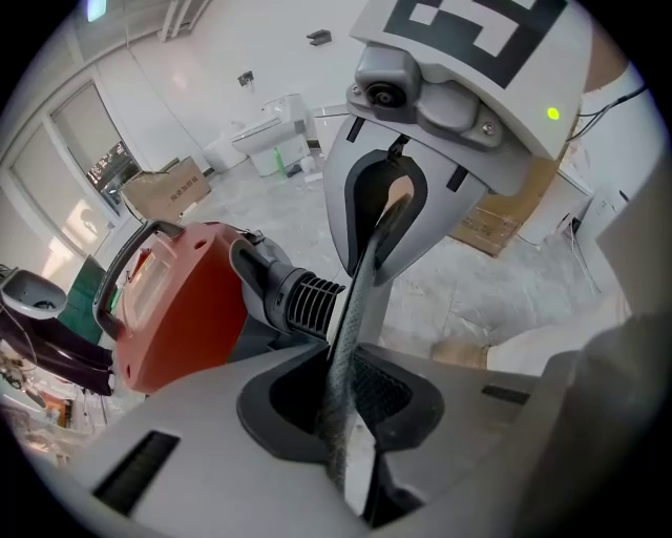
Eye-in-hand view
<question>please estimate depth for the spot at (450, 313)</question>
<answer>43.9 centimeters.</answer>
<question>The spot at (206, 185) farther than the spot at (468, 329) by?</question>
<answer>102.0 centimeters.</answer>
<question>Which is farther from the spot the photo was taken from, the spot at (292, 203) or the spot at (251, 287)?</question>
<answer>The spot at (292, 203).</answer>
